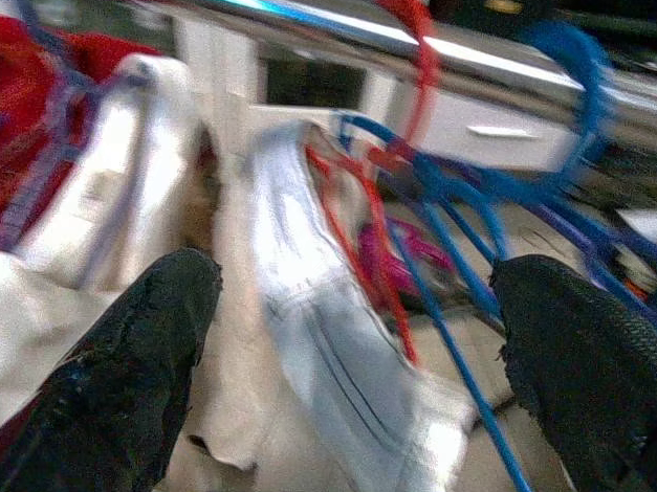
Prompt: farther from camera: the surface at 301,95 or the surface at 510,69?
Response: the surface at 301,95

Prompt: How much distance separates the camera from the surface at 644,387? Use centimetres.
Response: 6.1 centimeters

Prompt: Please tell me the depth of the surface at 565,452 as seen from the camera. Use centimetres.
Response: 7.6 centimeters

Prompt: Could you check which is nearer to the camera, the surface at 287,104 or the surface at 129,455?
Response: the surface at 129,455

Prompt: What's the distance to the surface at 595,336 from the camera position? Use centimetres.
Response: 7.0 centimeters

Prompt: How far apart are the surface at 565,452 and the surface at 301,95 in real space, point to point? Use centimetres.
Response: 87.1 centimeters

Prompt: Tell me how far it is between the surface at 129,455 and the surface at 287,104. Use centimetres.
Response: 87.4 centimeters

